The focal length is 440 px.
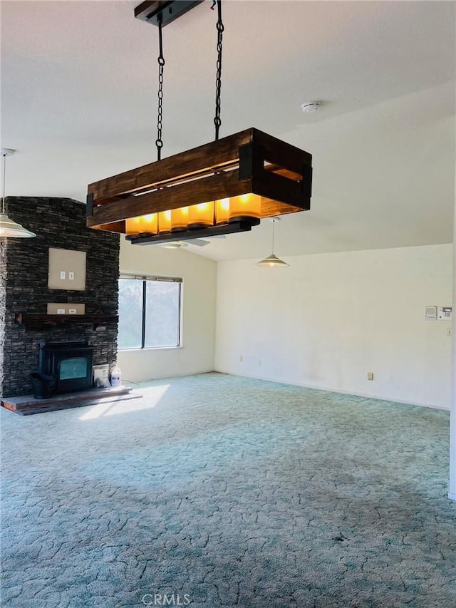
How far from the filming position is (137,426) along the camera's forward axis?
17.3 ft

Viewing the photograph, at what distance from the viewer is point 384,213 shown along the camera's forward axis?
224 inches

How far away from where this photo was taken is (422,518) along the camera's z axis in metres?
3.12

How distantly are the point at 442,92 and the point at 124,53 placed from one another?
201cm

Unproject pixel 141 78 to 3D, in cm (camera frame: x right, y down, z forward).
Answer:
(-52, -136, 265)

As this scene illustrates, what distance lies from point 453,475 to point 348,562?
1368mm

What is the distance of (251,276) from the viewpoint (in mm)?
8992

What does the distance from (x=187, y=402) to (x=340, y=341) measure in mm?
2893

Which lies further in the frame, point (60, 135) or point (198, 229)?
point (60, 135)

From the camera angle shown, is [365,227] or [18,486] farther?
[365,227]

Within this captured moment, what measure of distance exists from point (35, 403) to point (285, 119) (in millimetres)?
4742

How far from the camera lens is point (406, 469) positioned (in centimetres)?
405

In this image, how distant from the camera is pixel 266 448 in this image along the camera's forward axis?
4555 millimetres

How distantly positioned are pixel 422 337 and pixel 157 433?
4.22 metres

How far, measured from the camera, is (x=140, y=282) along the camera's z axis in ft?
27.0

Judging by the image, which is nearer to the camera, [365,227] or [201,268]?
[365,227]

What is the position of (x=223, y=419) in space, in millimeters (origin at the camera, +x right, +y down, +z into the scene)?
(-60, 1488, 5668)

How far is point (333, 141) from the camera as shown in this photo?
3791mm

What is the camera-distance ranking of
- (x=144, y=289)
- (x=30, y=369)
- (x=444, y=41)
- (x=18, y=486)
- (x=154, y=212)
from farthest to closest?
(x=144, y=289), (x=30, y=369), (x=18, y=486), (x=444, y=41), (x=154, y=212)

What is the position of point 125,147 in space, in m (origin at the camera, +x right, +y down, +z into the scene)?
(-0.93, -1.42, 4.00)

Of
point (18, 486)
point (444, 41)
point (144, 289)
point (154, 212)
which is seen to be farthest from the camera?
point (144, 289)

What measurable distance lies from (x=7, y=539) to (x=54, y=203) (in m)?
4.91

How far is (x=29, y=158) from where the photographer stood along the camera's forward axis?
431 centimetres
